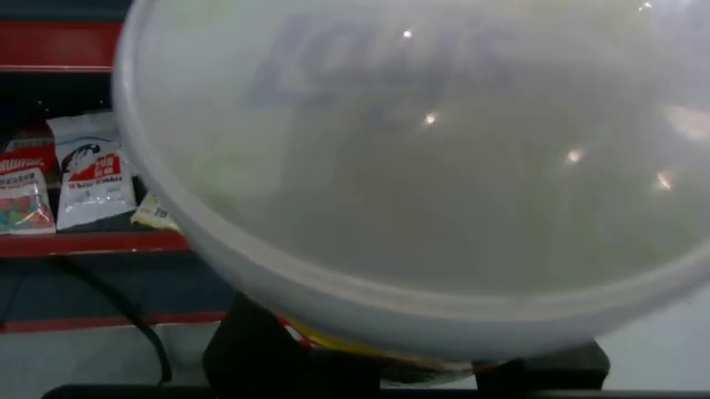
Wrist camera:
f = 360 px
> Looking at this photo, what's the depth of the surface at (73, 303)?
0.975 m
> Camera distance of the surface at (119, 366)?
0.968 m
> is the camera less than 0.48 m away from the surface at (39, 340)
No
